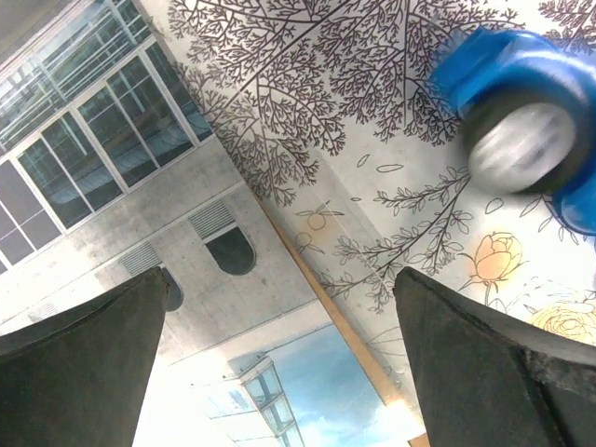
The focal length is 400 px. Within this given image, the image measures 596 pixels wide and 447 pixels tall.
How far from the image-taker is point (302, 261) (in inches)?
6.17

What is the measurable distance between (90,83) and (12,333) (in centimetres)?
9.7

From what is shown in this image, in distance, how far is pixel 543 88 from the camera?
0.126m

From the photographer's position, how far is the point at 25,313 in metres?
0.178

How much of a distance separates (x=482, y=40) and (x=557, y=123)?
1.38 inches

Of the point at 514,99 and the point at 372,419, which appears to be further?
the point at 372,419

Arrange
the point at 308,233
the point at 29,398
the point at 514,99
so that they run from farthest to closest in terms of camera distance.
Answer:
the point at 308,233 > the point at 514,99 > the point at 29,398

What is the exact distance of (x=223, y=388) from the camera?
0.575ft

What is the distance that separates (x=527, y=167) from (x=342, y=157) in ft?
0.200

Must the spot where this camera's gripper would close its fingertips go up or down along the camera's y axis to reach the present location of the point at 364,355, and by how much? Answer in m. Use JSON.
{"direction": "down", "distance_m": 0.033}

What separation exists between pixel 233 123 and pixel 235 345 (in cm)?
9.0

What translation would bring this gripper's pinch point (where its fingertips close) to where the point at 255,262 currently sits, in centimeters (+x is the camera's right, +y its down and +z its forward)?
(-1.0, -0.5, 0.7)

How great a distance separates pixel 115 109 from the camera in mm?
145

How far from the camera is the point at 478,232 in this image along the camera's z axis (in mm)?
146

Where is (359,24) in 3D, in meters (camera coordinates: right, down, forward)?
(0.020, -0.064, 0.130)

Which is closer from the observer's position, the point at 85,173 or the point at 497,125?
the point at 497,125

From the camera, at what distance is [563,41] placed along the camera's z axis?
0.125m

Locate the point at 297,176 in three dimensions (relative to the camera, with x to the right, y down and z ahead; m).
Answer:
(0.000, -0.017, 0.147)

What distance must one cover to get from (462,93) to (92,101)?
12.9cm

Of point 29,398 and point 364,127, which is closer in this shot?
point 29,398

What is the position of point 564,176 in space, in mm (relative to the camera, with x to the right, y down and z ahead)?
(87, -15, 134)

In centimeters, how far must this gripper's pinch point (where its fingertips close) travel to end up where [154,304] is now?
4.5

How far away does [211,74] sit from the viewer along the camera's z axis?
139 mm

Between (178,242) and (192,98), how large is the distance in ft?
0.181

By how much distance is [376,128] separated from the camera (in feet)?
0.456

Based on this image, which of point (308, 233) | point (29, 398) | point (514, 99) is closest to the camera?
point (29, 398)

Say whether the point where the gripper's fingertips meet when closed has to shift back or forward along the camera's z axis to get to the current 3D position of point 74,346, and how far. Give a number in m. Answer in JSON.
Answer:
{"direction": "back", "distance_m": 0.067}
